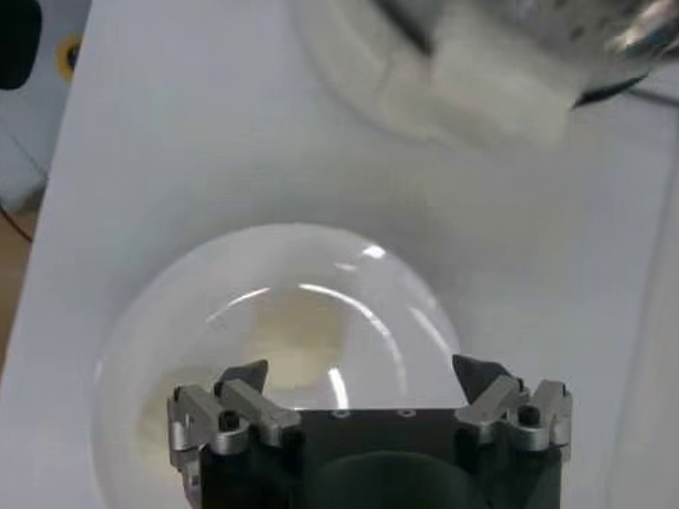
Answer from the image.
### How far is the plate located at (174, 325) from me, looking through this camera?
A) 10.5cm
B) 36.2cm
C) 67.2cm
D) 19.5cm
B) 36.2cm

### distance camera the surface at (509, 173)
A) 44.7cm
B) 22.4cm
A) 44.7cm

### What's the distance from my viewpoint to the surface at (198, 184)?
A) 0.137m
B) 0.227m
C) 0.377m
C) 0.377m

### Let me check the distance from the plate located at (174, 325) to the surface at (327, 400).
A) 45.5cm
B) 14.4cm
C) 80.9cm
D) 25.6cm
B) 14.4cm

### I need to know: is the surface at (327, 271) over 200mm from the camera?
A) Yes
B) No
A) Yes

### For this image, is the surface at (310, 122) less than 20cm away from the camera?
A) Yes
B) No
B) No

